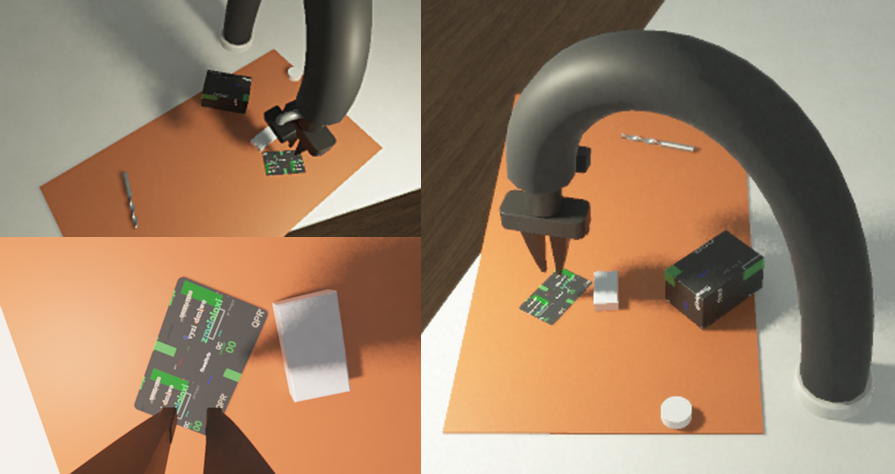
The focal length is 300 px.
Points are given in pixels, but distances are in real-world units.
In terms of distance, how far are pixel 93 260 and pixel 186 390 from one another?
91 millimetres

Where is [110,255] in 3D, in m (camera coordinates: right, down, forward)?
(-0.055, -0.055, 0.165)

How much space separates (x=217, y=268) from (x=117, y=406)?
0.104 meters

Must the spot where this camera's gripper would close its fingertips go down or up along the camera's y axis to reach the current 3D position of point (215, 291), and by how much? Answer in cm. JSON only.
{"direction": "up", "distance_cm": 6.1}

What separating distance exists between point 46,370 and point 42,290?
0.048 metres

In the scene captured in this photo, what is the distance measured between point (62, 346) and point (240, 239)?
4.73 inches

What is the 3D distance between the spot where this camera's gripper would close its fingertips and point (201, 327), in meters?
0.060

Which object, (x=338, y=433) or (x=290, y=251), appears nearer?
(x=290, y=251)

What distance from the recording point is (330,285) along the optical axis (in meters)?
0.164

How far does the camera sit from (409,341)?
0.555 ft

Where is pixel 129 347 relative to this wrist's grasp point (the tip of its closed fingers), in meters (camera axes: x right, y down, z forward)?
(-0.040, -0.030, 0.049)

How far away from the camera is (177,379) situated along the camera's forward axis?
0.594ft

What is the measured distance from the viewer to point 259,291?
166mm

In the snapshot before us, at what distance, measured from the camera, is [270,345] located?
0.570ft

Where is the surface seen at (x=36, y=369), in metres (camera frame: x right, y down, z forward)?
(-0.106, 0.008, 0.185)

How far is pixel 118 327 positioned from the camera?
17.6 cm

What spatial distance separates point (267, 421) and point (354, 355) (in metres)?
0.064

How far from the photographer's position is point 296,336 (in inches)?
6.14

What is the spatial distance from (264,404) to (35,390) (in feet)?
0.467

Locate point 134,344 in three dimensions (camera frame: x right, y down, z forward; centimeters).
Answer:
(-4.5, -0.6, 17.8)

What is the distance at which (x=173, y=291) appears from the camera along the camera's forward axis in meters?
0.169

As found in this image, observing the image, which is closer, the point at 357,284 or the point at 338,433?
the point at 357,284

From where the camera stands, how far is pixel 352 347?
0.172 meters

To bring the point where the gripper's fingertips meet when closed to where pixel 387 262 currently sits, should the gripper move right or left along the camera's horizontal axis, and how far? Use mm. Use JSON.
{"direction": "right", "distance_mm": 101}

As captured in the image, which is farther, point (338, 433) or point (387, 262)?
point (338, 433)
